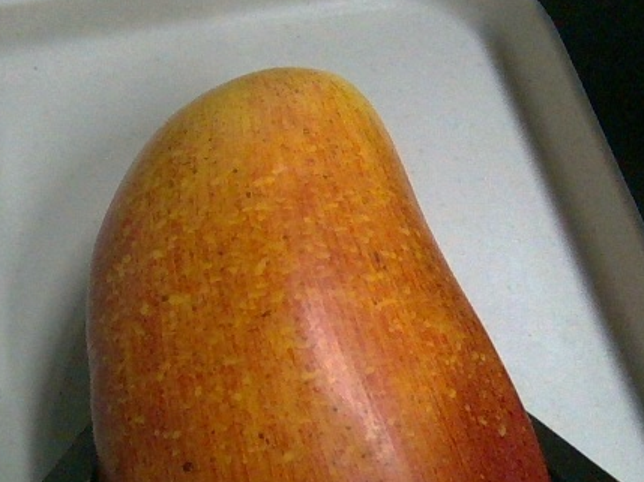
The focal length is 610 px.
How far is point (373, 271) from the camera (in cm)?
6.9
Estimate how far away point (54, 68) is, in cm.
13.5
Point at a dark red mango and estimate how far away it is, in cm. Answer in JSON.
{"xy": [315, 388], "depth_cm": 6.3}
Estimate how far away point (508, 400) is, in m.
0.073
